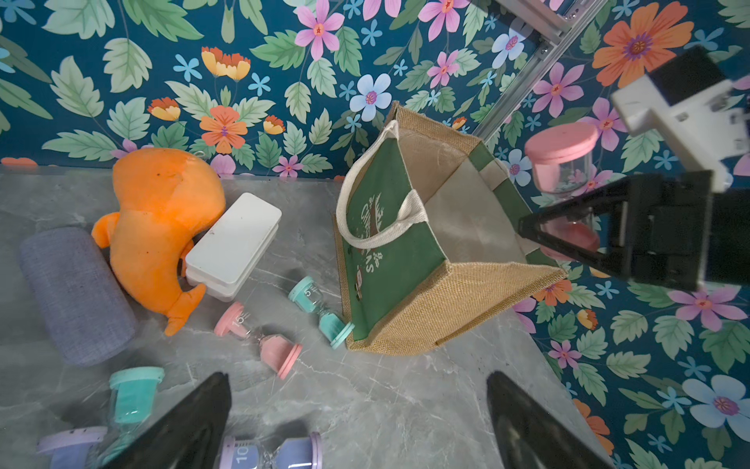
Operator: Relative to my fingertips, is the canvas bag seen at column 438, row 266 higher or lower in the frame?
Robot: higher
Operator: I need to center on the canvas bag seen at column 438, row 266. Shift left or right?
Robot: right
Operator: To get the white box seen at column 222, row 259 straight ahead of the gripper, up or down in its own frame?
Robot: down
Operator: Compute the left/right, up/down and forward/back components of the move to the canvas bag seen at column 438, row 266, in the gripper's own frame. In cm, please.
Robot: right: 7 centimeters; down: 5 centimeters; forward: 15 centimeters
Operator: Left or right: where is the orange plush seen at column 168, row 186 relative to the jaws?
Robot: left
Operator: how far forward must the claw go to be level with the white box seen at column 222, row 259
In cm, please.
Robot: around 22 centimeters
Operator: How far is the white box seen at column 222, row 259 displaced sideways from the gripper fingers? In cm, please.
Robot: left: 18 centimeters
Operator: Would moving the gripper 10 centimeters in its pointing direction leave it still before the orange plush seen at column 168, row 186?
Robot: yes
